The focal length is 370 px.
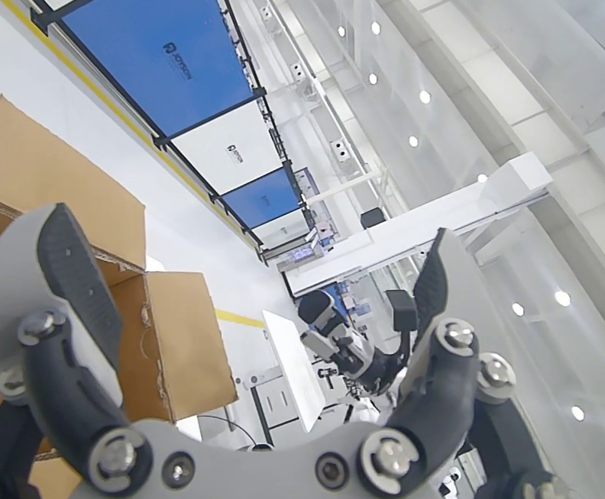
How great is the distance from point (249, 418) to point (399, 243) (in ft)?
13.22

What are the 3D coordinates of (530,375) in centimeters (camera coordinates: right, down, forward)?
(349.7, 193.4, 615.2)

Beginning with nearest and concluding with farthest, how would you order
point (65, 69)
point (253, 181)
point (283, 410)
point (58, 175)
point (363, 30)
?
point (58, 175) → point (65, 69) → point (283, 410) → point (253, 181) → point (363, 30)

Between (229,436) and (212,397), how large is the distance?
209.5cm

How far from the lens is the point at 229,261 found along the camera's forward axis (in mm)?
4363

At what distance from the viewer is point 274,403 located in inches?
121.36

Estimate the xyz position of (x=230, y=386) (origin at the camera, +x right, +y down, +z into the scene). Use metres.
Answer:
(-0.118, 0.224, 0.607)

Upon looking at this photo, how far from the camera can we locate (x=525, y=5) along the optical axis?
15.668 feet

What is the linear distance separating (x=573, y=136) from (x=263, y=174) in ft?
14.08

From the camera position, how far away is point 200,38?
251.8 cm

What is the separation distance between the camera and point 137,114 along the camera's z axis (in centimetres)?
290.6

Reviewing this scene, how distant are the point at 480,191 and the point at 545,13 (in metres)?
2.45

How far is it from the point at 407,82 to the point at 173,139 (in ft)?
16.19

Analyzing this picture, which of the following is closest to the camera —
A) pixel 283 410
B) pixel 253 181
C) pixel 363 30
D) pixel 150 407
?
pixel 150 407

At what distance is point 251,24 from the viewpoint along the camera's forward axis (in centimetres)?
699.9

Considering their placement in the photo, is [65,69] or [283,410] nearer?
[65,69]

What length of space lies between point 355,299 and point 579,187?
12.390ft

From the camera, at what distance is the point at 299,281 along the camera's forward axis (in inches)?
258.48

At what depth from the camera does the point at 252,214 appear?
17.298ft

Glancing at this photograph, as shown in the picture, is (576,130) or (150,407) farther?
(576,130)

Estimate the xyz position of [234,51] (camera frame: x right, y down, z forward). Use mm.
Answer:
(-533, -1601, 2760)

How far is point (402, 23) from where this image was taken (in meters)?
6.12

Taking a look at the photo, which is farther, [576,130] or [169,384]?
[576,130]
